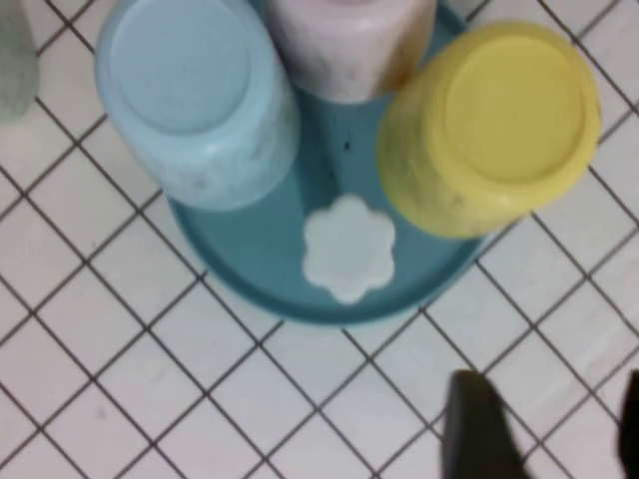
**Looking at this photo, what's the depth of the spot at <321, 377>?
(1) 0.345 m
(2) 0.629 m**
(1)

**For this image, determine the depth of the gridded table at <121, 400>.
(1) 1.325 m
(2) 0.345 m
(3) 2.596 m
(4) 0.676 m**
(2)

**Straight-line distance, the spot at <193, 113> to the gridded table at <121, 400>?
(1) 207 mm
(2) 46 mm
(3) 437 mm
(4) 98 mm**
(1)

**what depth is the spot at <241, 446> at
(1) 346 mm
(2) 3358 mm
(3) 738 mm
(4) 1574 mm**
(1)

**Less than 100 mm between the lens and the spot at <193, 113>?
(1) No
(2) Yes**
(1)

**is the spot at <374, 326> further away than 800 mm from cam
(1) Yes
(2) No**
(2)

